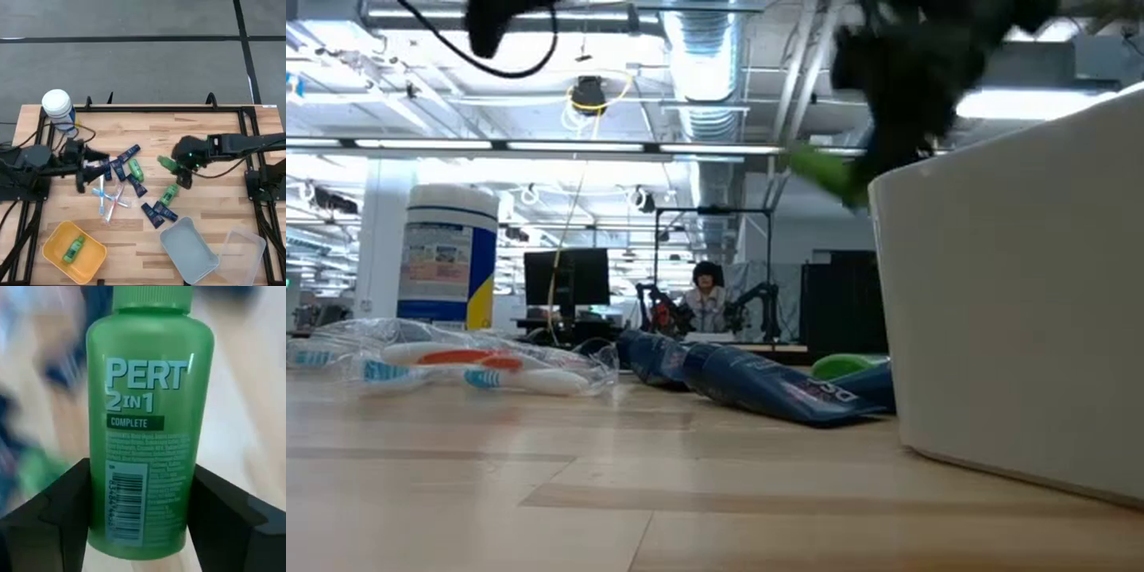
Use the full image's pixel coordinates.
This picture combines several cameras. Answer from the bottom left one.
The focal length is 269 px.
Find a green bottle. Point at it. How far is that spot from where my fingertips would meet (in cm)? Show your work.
Where the fingertips would meet: pixel (137, 470), depth ≈ 10.9 cm
Green bottle: pixel (148, 416), depth ≈ 7.6 cm
Ahead = object depth - fingertip depth = 7.6 - 10.9 = -3.3 cm
Right of the fingertips ≈ 0.0 cm
Down from the fingertips ≈ -2.1 cm
Total distance = √(ahead² + right² + down²) = √((-3.3)² + 0.0² + (-2.1)²) = 3.9 cm
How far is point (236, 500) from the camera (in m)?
0.07
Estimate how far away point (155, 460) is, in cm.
7.9
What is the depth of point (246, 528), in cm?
6.0
